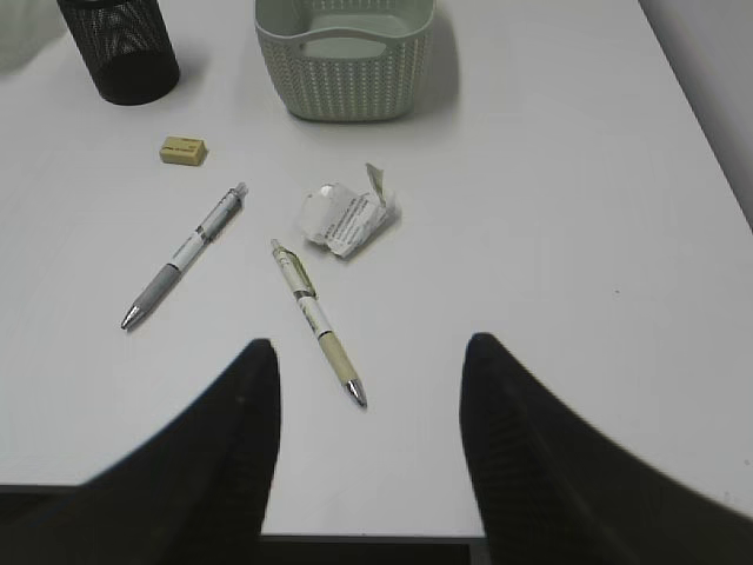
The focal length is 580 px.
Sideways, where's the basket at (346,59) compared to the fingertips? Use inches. 0.6 inches left
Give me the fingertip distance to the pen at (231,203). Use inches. 14.0 inches
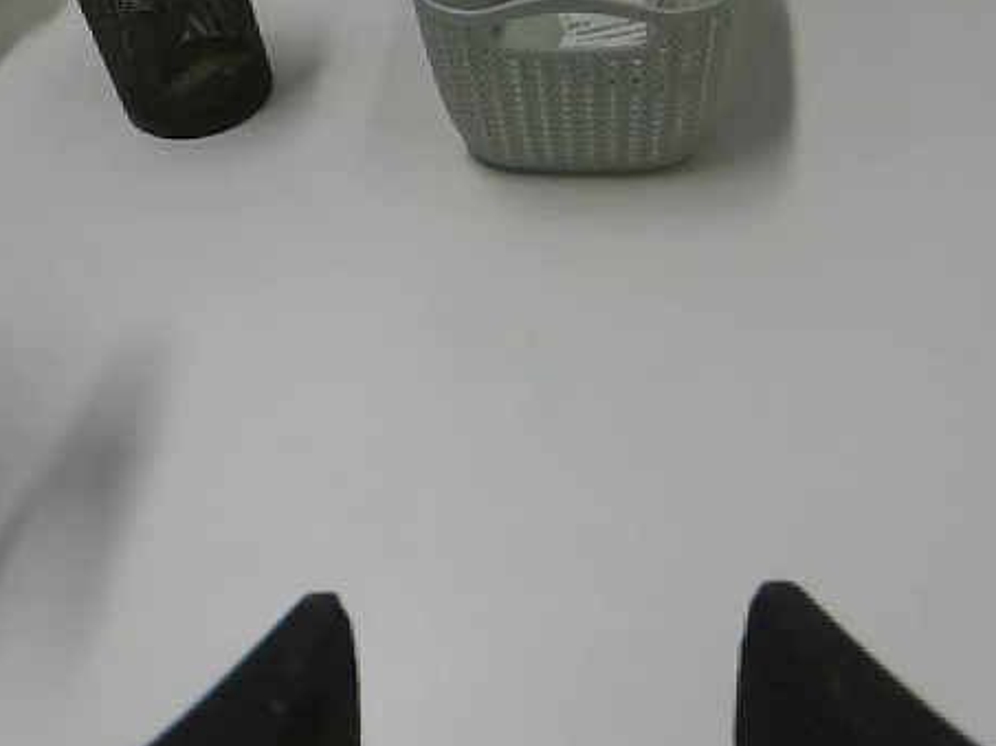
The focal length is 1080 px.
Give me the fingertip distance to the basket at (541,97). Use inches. 15.8 inches
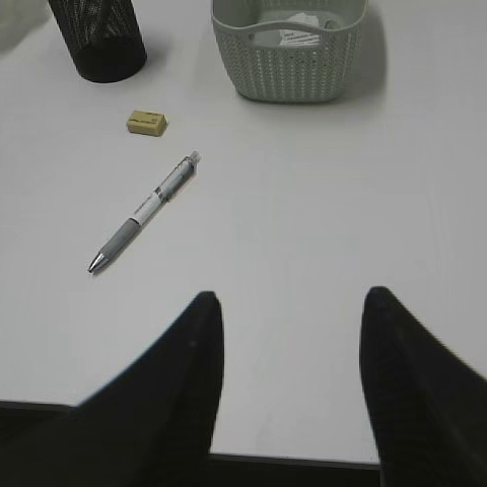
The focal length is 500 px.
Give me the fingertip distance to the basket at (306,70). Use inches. 15.7 inches
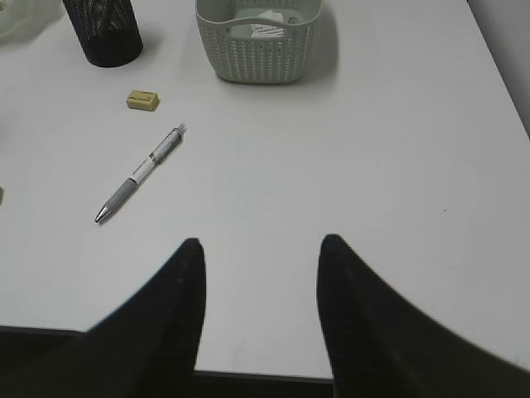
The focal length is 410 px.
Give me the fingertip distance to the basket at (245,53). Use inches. 15.6 inches
